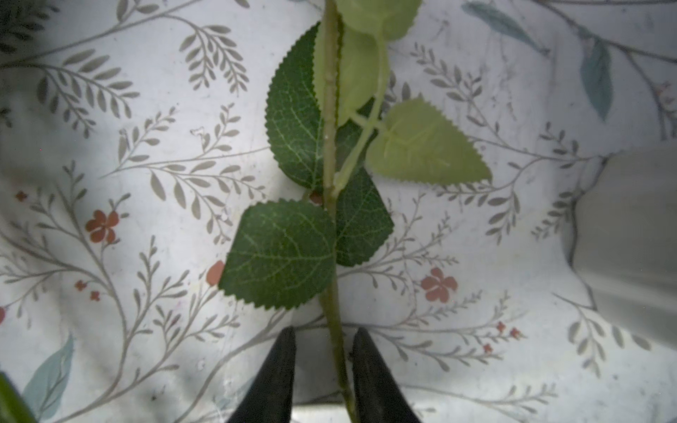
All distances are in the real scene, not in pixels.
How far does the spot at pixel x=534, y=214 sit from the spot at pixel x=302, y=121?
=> 4.2 in
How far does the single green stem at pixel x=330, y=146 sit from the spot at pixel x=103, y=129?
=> 3.6 in
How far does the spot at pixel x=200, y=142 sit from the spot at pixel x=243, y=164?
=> 0.8 in
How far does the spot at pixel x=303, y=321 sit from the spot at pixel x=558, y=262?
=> 4.5 in
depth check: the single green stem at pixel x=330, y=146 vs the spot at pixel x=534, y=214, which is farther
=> the spot at pixel x=534, y=214
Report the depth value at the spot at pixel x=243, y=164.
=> 3.8 in
